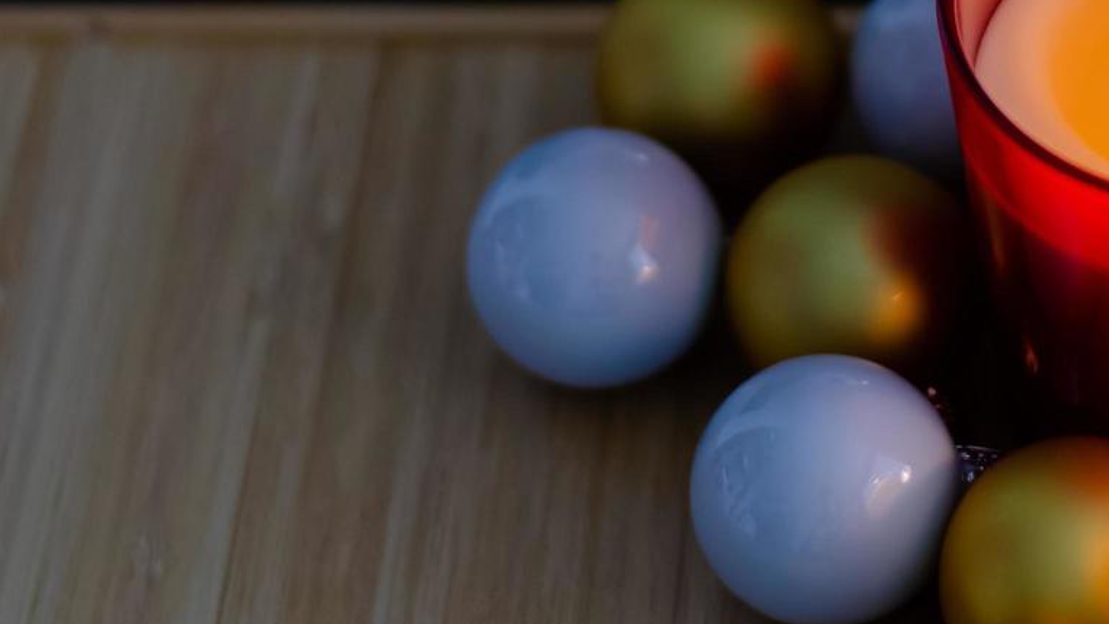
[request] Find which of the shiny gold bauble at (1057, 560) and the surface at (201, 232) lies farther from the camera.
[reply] the surface at (201, 232)
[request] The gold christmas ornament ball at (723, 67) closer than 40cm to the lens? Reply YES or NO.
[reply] NO
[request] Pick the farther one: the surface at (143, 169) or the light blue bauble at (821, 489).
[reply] the surface at (143, 169)
